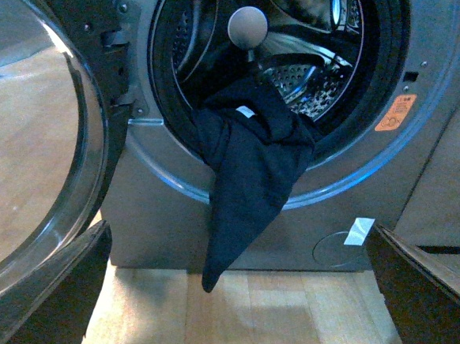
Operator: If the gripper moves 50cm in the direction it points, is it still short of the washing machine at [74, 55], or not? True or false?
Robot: False.
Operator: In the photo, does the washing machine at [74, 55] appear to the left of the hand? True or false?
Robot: True.
